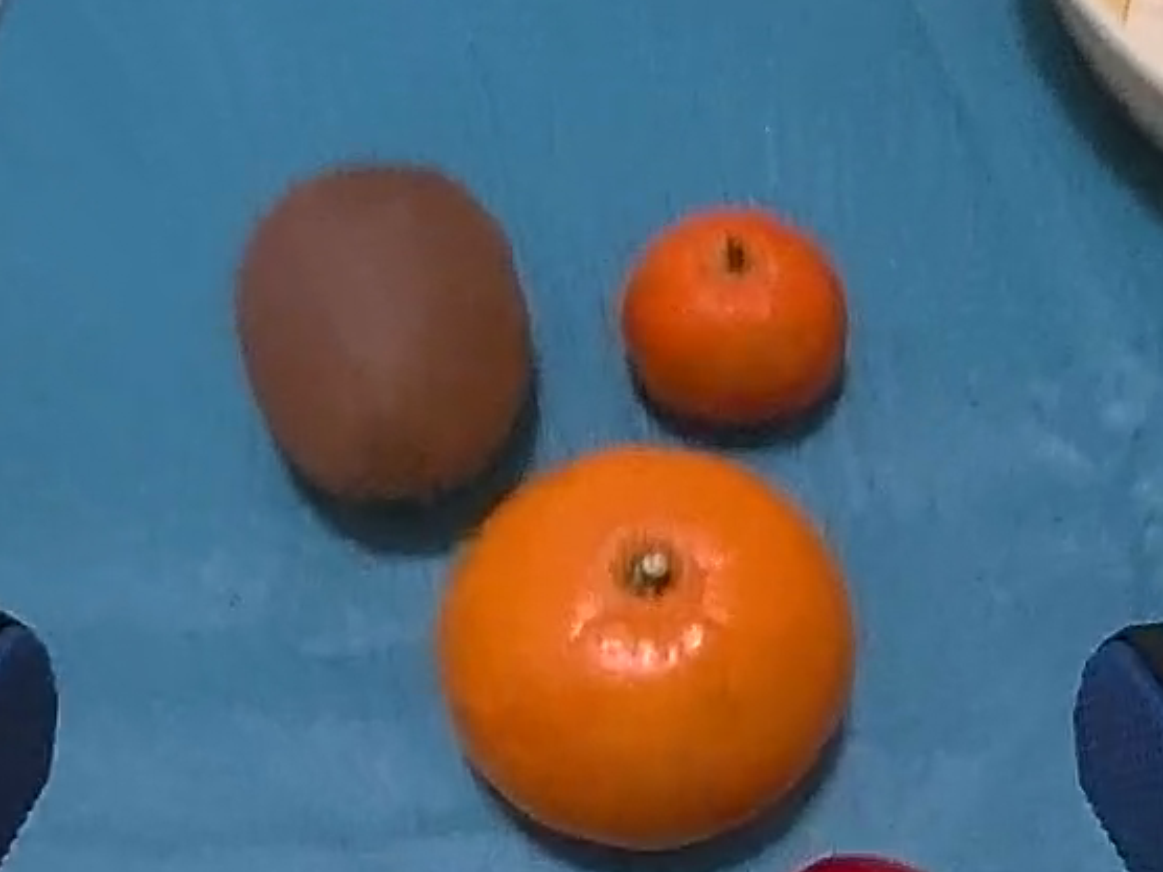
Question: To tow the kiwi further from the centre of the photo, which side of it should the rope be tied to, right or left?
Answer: left

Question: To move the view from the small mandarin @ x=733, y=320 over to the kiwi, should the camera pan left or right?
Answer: left

